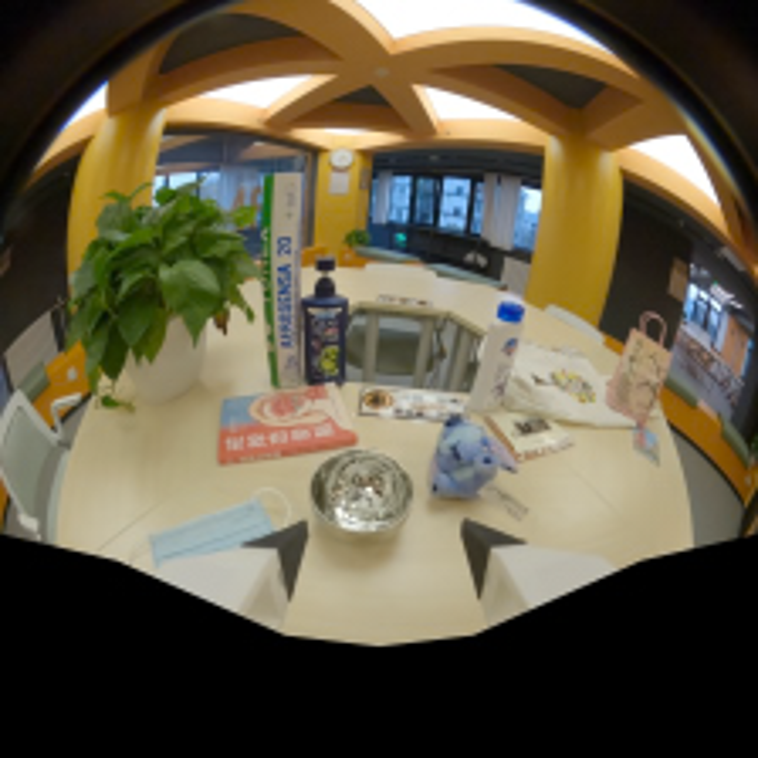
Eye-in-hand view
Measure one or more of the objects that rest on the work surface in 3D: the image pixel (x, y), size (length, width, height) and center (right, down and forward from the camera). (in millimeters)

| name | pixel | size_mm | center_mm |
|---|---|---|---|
| silver metal bowl | [360, 492] | [108, 99, 62] | [-20, 141, 316] |
| blue plush toy | [465, 458] | [102, 99, 80] | [108, 112, 366] |
| red book | [269, 424] | [212, 146, 15] | [-154, 68, 455] |

